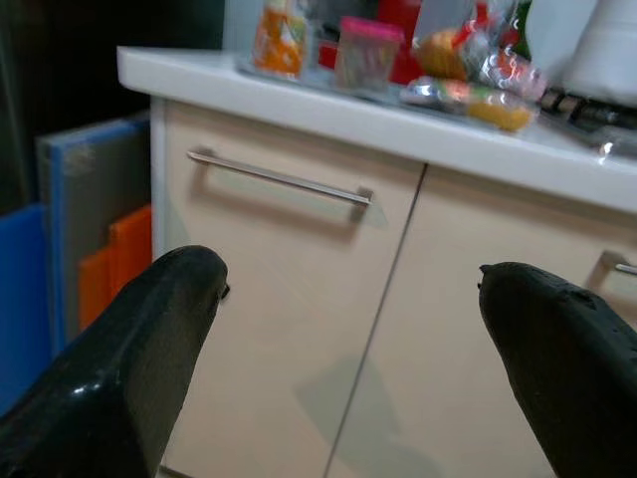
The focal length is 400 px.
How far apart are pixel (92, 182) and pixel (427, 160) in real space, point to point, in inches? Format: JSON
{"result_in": 13.7}
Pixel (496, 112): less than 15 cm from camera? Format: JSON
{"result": false}
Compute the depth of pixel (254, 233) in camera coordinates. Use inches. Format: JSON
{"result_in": 18.4}
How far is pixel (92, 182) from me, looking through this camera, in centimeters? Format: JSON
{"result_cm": 42.6}
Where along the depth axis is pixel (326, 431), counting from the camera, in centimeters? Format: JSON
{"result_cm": 57.9}
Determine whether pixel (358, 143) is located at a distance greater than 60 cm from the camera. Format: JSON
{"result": false}
